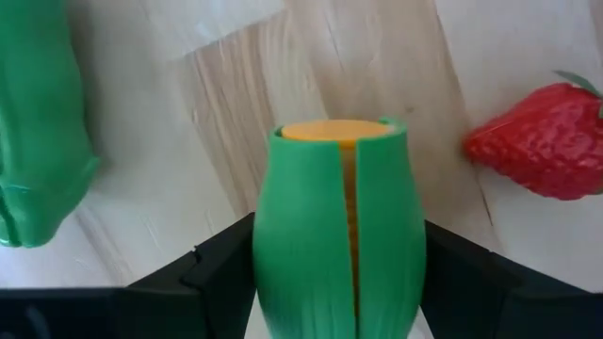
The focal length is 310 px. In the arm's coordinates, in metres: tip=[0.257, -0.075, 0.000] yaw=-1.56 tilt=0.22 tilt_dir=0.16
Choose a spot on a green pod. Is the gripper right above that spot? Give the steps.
Green pod: at (302, 258)
Going straight down, the gripper lands at: (332, 225)
Offset right in the picture ~ -0.008 m
Offset up in the picture ~ 0.004 m
Picture right, in the arm's axes = (cos(yaw), sin(yaw)) = (cos(-1.56), sin(-1.56)) = (0.011, -1.000)
Picture up, in the arm's axes = (-sin(yaw), cos(yaw)) = (1.000, 0.011)
Move = offset right * picture right + offset up * picture up = -0.008 * (0.011, -1.000) + 0.004 * (1.000, 0.011) = (0.004, 0.008) m
New position = tip + move = (0.257, -0.075) + (0.004, 0.008) = (0.261, -0.067) m
Distance to move = sqrt(0.004**2 + 0.008**2) = 0.009 m
Lined up (within 0.02 m)? 0.009 < 0.02, so yes
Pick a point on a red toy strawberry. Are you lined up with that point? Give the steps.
Red toy strawberry: at (539, 144)
Going straight down, the gripper lands at: (332, 225)
Offset right in the picture ~ 0.057 m
Offset up in the picture ~ 0.028 m
Picture right, in the arm's axes = (cos(yaw), sin(yaw)) = (cos(-1.56), sin(-1.56)) = (0.011, -1.000)
Picture up, in the arm's axes = (-sin(yaw), cos(yaw)) = (1.000, 0.011)
Move = offset right * picture right + offset up * picture up = 0.057 * (0.011, -1.000) + 0.028 * (1.000, 0.011) = (0.029, -0.057) m
New position = tip + move = (0.257, -0.075) + (0.029, -0.057) = (0.286, -0.132) m
Distance to move = sqrt(0.029**2 + (-0.057)**2) = 0.064 m
Lined up (within 0.02 m)? 0.064 >= 0.02, so no
